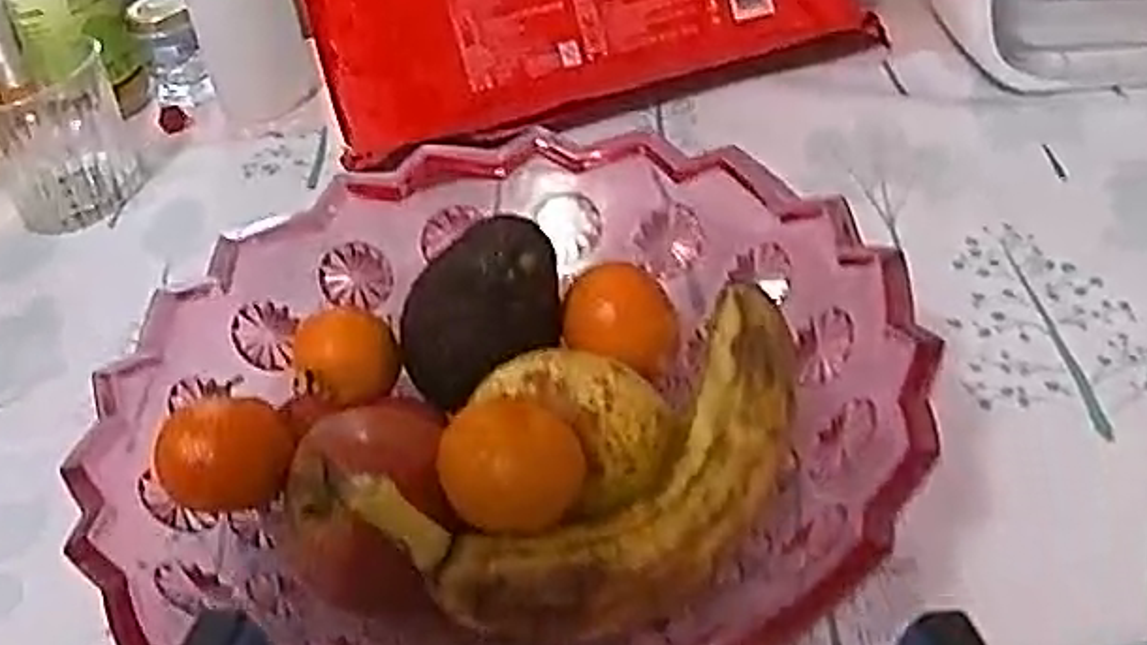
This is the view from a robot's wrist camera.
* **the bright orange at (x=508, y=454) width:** 4.2 cm
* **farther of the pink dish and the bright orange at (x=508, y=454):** The pink dish
